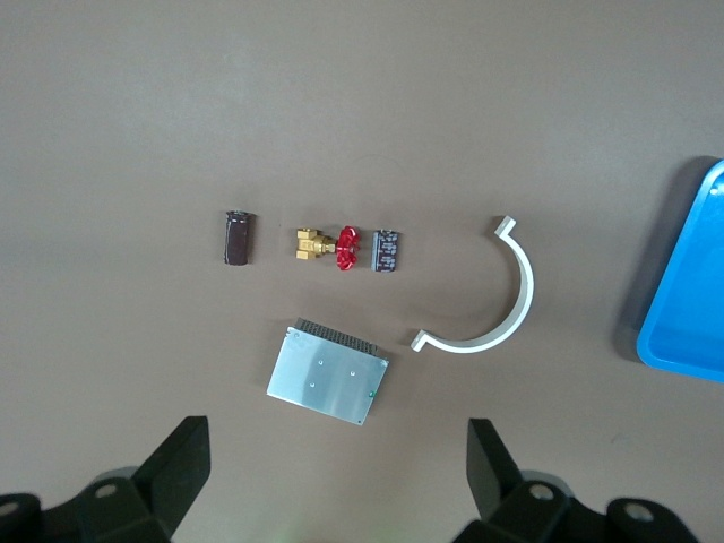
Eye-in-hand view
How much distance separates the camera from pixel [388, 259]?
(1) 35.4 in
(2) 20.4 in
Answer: (2) 20.4 in
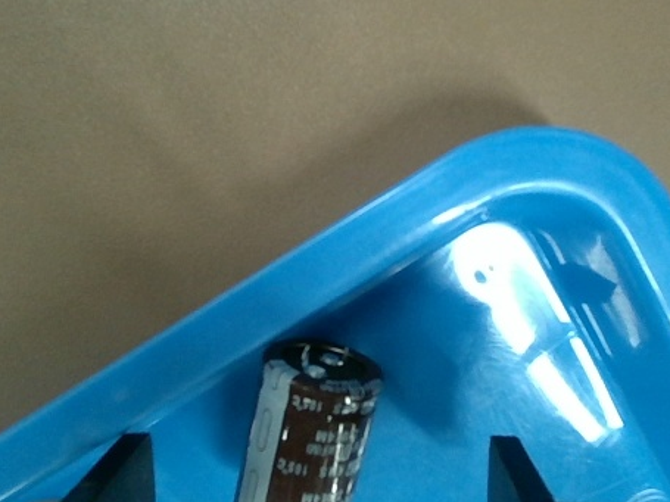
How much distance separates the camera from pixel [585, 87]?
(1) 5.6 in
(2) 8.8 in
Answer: (1) 5.6 in
